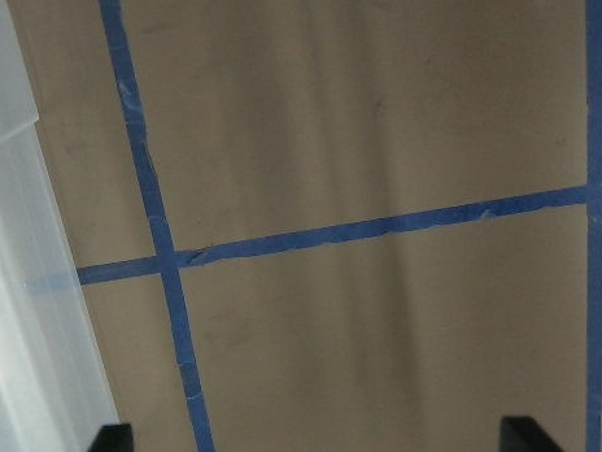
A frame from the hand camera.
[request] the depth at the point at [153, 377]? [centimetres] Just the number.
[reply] 34.7
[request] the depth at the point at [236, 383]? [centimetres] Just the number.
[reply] 35.4
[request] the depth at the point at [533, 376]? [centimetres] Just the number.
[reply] 37.2
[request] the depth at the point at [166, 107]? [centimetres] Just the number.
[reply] 30.2
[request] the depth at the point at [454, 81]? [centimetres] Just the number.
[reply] 31.4
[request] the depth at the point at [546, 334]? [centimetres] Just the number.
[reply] 36.4
